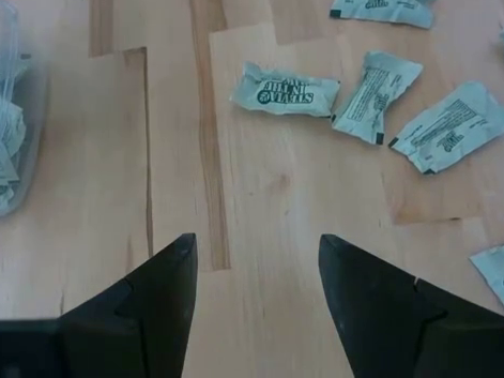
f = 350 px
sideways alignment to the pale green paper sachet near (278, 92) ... right: 2.0 cm
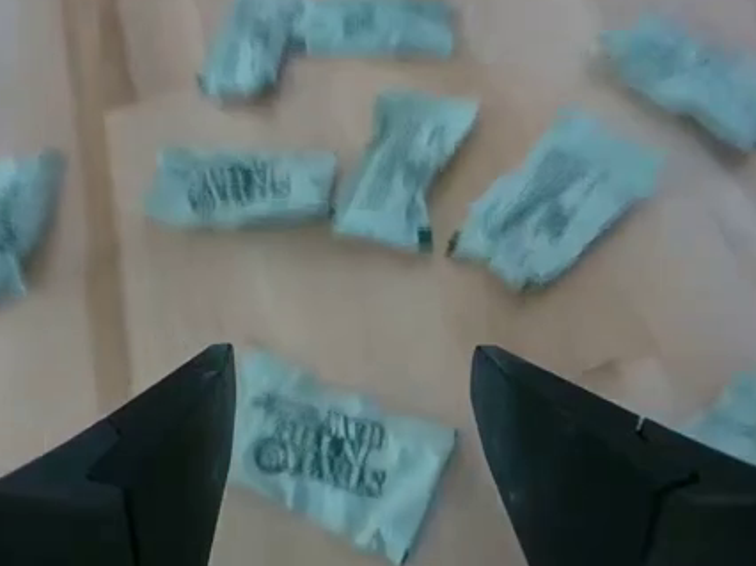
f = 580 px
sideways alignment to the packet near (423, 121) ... right: 2.7 cm
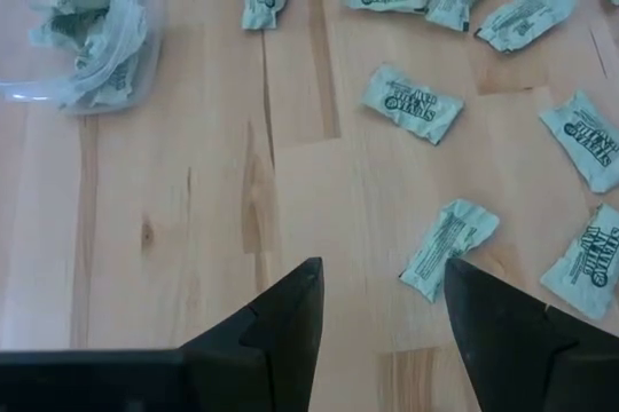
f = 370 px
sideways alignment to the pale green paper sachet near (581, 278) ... right: 11.0 cm
